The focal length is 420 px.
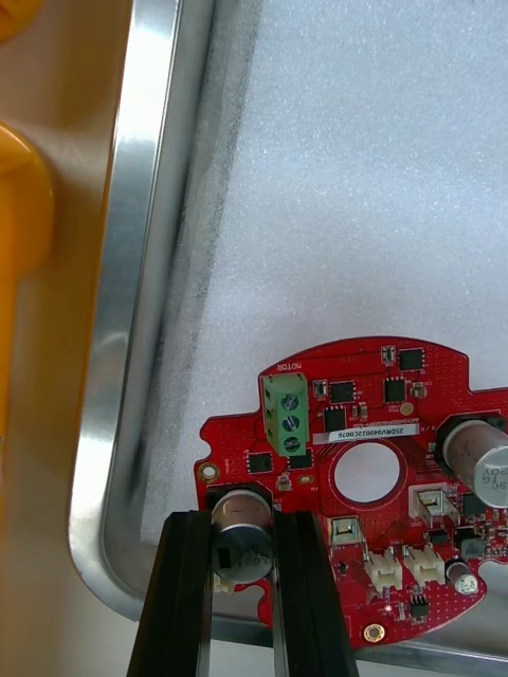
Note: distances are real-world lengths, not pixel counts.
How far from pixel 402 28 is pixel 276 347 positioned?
0.100 metres

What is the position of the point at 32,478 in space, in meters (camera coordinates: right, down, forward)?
(-0.079, 0.056, 0.154)

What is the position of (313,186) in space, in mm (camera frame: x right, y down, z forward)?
(21, -43, 126)

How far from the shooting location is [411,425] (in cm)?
11.2

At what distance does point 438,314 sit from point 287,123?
0.078 m

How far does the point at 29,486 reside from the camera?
6.09 inches

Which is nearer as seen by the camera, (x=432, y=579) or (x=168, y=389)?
(x=432, y=579)

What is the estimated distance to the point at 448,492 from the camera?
11.5cm

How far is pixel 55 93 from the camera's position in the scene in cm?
12.1

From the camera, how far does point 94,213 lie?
0.428 ft

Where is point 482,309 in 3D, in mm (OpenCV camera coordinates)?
(80, -6, 138)

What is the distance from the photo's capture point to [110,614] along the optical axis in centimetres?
17.1

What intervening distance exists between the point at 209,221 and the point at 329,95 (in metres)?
0.050

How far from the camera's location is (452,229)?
5.15 inches

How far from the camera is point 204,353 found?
13.9 cm

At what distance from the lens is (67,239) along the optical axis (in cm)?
13.2

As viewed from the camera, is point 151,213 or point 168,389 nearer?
point 151,213

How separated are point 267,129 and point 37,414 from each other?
0.123 metres

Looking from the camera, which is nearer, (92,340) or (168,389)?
(92,340)

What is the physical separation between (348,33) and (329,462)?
12.0 cm

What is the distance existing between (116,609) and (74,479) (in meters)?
0.051
